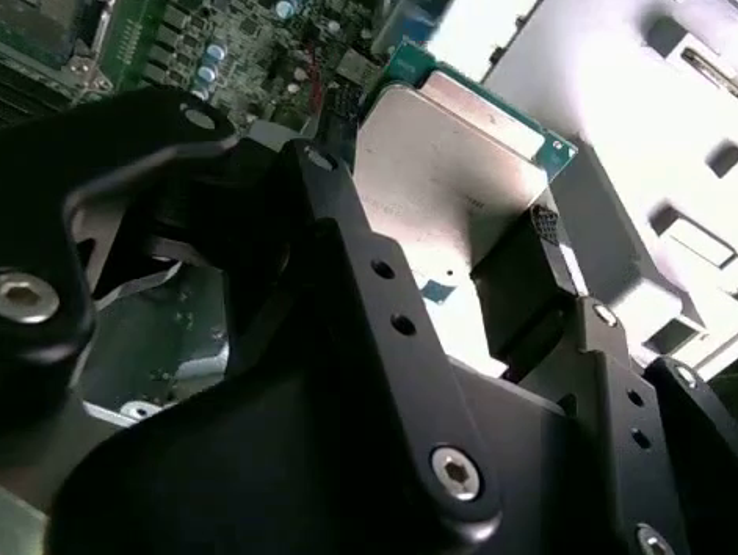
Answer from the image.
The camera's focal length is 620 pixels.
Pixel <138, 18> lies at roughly 31.0 centimetres from the camera.
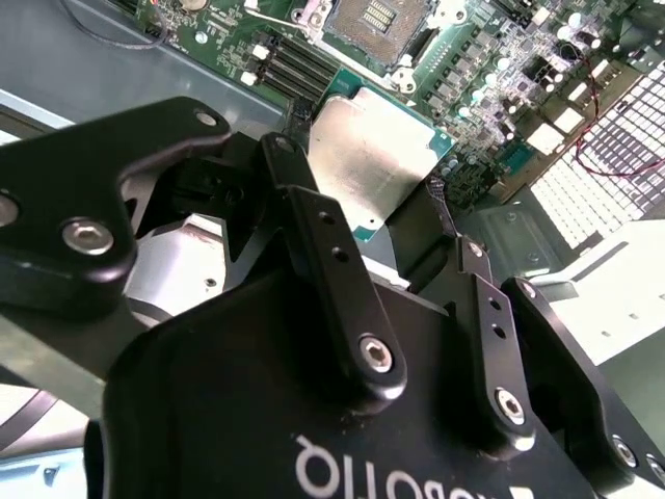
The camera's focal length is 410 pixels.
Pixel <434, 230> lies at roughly 14.1 centimetres from the camera.
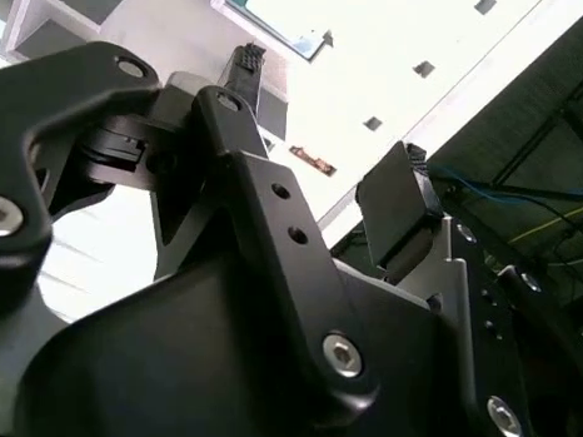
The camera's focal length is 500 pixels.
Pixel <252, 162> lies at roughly 9.6 centimetres from the camera.
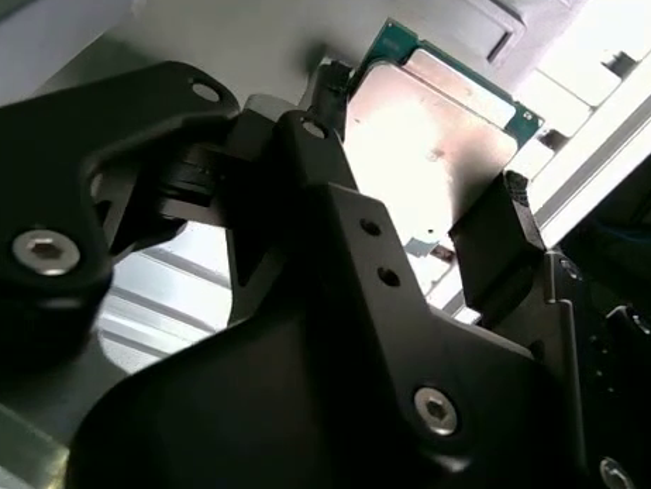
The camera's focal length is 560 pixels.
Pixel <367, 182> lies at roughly 15.4 centimetres from the camera.
